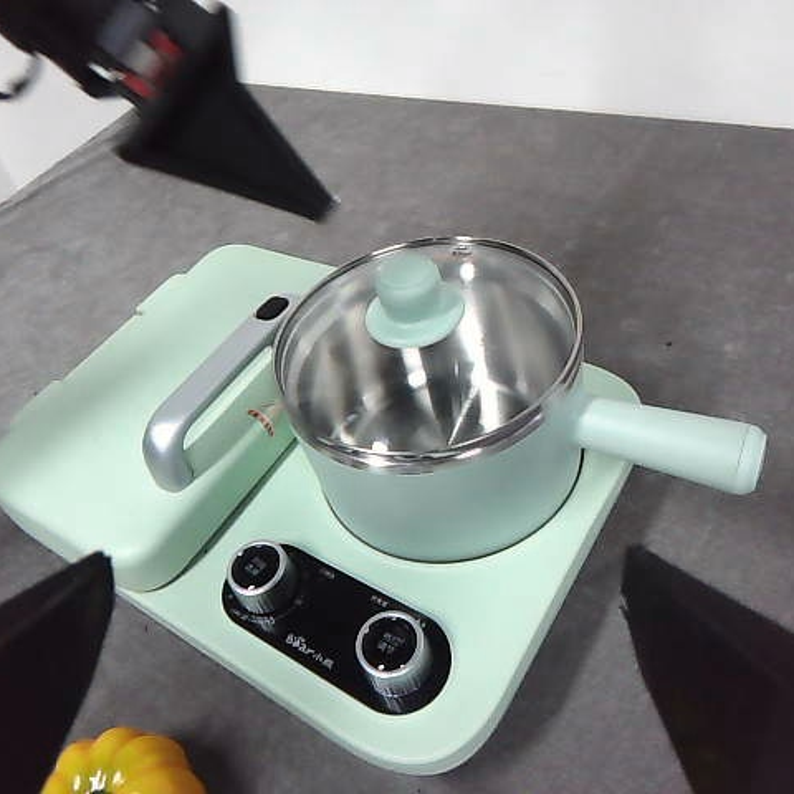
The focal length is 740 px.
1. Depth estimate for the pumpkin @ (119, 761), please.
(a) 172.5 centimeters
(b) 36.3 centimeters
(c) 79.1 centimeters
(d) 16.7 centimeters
b
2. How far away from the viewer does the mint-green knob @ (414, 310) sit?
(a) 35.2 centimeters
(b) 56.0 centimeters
a
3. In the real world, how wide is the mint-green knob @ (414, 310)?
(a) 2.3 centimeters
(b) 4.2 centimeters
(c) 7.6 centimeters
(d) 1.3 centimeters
b
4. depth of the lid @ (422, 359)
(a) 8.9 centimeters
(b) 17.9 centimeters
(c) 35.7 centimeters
c
